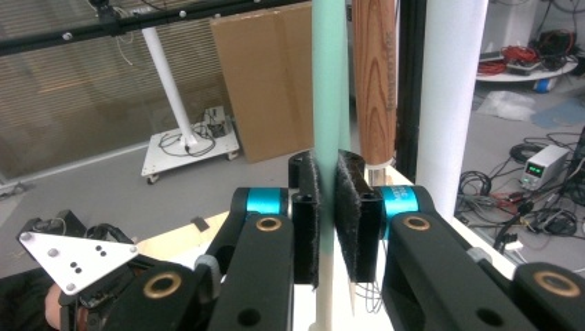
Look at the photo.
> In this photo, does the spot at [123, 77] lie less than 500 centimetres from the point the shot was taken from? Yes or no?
Yes.
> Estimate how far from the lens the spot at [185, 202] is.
It's roughly 179 centimetres from the lens.
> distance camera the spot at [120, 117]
About 238 centimetres from the camera.
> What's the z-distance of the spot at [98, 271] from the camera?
The spot at [98, 271] sits about 27 centimetres away.
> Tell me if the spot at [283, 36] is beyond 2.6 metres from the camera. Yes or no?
No.
